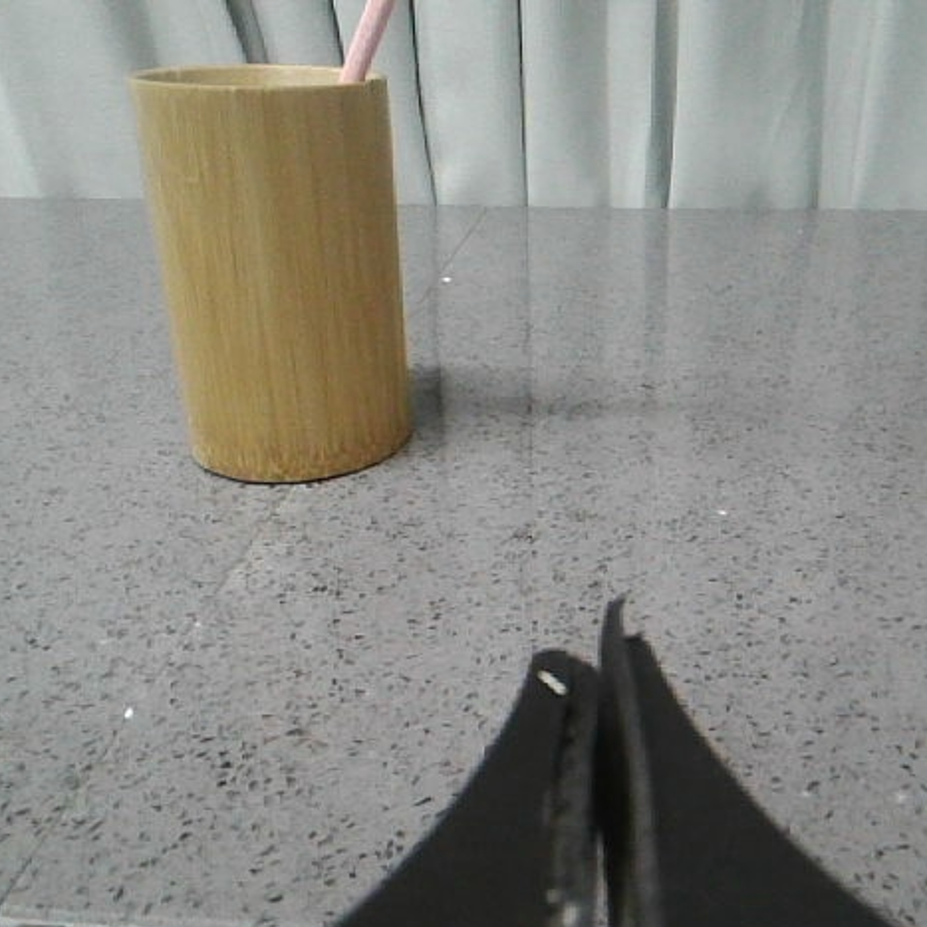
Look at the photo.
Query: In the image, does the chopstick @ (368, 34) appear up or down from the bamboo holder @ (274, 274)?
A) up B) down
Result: A
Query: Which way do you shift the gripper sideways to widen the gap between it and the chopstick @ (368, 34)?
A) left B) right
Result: B
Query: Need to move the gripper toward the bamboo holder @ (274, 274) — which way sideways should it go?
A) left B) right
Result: A
